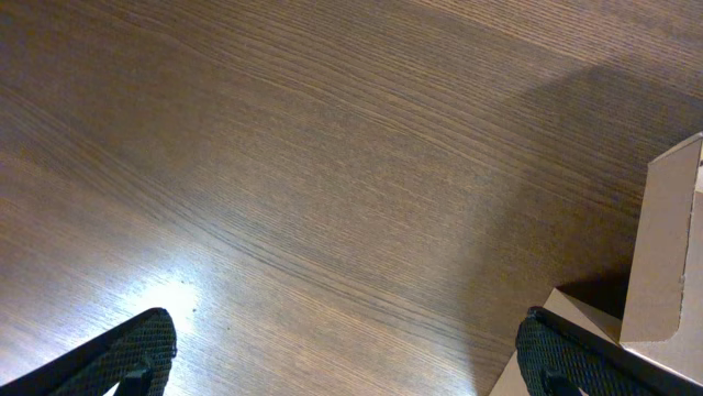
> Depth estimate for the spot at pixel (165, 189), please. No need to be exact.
Approximately 36 cm
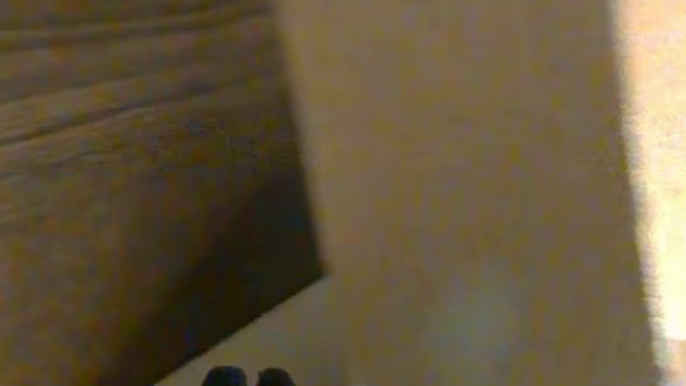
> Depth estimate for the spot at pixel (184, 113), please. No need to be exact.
Approximately 14 cm
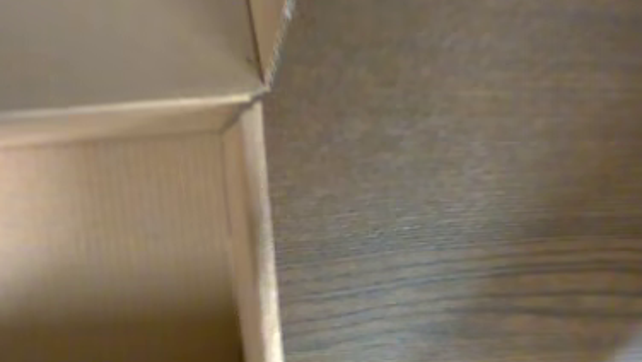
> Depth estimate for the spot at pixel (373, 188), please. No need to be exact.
Approximately 24 cm
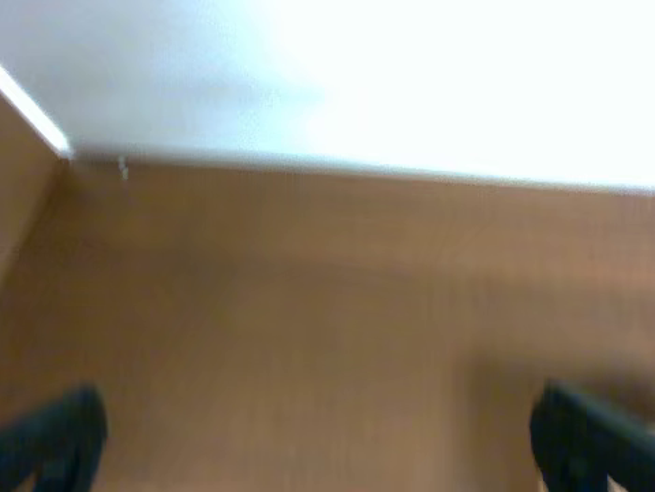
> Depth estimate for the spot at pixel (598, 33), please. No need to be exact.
Approximately 40 cm
